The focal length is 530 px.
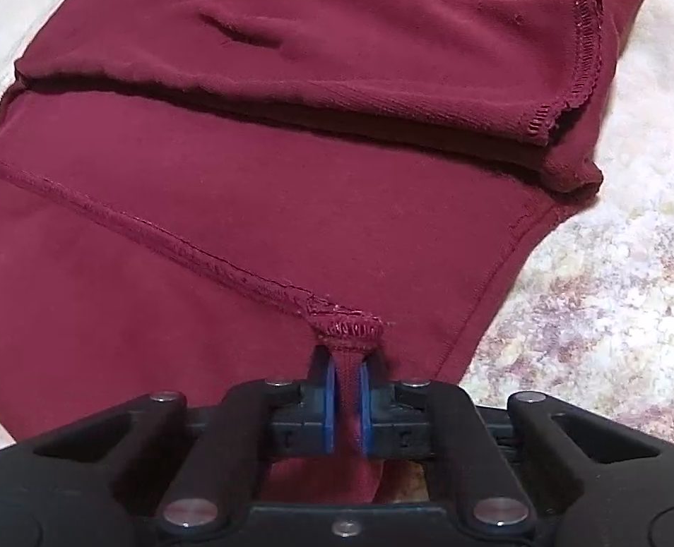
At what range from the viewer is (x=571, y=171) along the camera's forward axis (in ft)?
0.586

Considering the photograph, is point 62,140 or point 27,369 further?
point 62,140

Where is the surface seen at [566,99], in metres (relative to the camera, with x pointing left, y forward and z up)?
(-0.090, 0.184, 0.067)

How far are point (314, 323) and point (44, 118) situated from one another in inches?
11.16

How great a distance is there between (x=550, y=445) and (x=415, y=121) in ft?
0.519

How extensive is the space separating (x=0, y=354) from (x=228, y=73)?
192mm

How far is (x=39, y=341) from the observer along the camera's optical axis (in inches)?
8.50

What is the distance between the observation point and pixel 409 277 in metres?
0.191

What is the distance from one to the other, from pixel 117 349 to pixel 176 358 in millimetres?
29

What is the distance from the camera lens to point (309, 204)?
0.218 meters

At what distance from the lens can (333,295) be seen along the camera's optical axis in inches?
7.53

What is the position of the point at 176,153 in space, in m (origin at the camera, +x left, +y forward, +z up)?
(0.083, 0.260, 0.061)

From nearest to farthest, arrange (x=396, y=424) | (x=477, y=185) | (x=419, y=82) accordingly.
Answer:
(x=396, y=424)
(x=477, y=185)
(x=419, y=82)

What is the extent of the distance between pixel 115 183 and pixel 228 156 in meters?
0.069

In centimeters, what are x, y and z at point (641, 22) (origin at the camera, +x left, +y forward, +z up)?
(-14.7, 20.2, 11.8)

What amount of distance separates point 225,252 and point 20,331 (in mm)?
115

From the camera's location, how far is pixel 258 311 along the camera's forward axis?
0.187m

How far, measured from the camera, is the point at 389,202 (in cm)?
20.7

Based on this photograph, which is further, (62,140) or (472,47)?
(62,140)

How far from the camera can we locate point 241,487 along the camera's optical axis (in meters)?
0.065

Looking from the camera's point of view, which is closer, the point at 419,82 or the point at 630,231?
the point at 630,231

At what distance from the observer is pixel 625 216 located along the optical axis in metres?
0.175

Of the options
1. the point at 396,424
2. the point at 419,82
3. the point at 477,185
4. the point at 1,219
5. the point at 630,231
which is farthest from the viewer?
the point at 1,219
